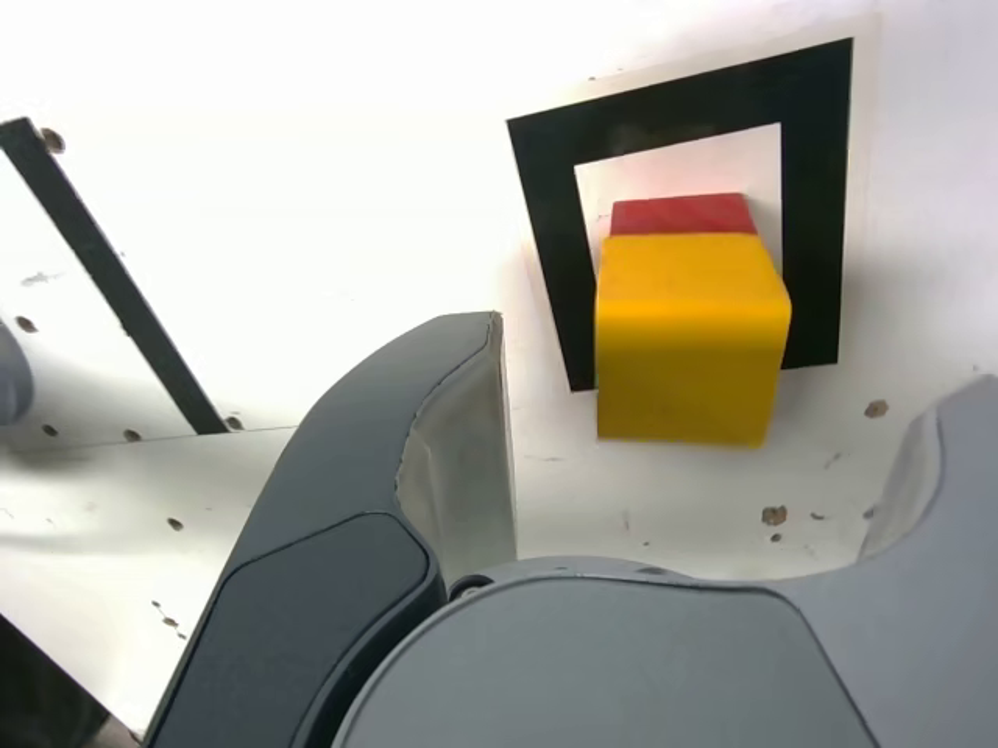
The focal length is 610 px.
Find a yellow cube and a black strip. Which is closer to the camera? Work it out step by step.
Yellow cube: pixel (691, 304), depth ≈ 12.8 cm
Black strip: pixel (113, 289), depth ≈ 25.8 cm
Compare the depths: 12.8 < 25.8
Answer: yellow cube
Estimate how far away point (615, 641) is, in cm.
5.5
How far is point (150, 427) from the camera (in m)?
0.305
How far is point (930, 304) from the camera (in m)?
0.199
